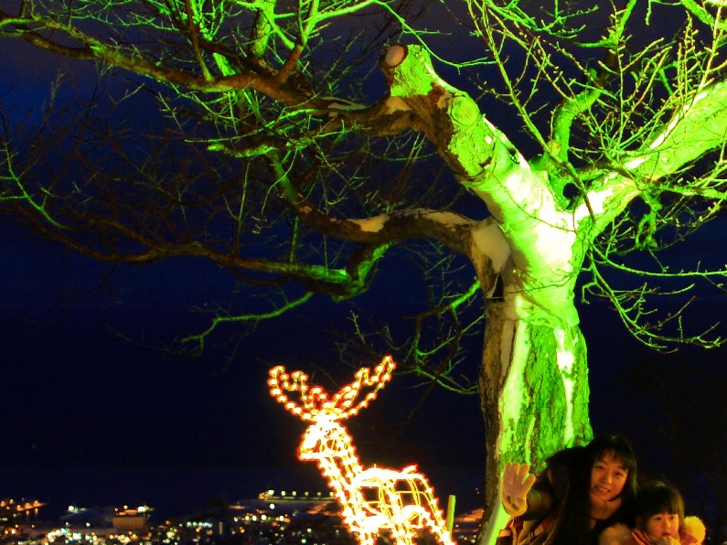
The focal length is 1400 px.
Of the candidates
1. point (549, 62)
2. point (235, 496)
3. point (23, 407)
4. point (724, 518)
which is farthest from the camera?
point (23, 407)

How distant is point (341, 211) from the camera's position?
11005mm

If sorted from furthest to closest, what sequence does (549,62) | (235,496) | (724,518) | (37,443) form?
(37,443), (235,496), (724,518), (549,62)

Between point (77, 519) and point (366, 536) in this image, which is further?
point (77, 519)

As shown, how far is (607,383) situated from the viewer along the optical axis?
25694 millimetres

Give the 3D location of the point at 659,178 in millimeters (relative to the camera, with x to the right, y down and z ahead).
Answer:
(1786, -572, 8517)

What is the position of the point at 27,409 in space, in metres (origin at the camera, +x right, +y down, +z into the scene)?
(-15.61, 6.33, 64.76)

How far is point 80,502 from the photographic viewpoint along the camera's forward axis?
31.6 m

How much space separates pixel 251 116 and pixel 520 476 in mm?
3605

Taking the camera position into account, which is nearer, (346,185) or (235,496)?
(346,185)

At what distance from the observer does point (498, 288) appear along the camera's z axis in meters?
8.70

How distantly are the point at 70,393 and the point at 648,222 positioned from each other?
67111mm

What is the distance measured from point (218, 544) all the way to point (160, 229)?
25.4 feet

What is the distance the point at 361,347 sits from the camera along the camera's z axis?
35.9 feet

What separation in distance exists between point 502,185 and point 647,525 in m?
2.43

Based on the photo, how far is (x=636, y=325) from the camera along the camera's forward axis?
28.5ft

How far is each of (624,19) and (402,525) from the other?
334cm

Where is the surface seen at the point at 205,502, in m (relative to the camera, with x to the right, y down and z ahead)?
(-3.38, 4.87, 29.96)

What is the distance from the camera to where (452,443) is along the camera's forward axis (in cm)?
4390

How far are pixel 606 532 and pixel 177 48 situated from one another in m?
4.51

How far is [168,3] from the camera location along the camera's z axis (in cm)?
821

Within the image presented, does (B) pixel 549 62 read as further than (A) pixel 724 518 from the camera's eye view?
No

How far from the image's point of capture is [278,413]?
65542 mm
